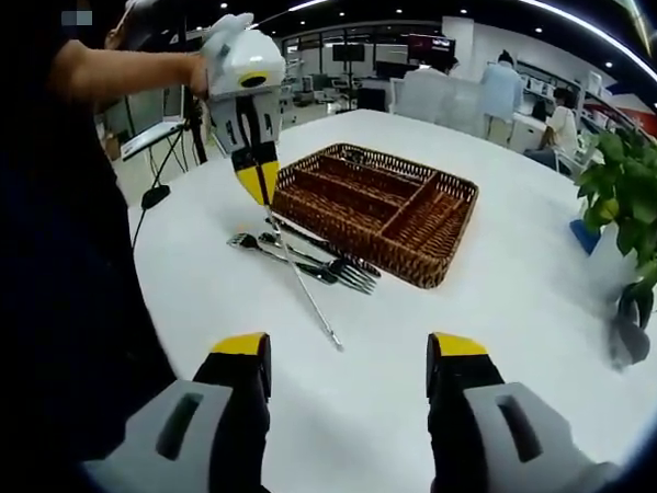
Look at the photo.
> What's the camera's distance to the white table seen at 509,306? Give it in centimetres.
24.5 centimeters
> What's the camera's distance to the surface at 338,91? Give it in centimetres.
444.6 centimeters
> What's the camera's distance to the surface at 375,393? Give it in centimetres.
19.9 centimeters
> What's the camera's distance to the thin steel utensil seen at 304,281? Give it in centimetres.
31.2 centimeters
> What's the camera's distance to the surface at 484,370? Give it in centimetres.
6.1 centimeters
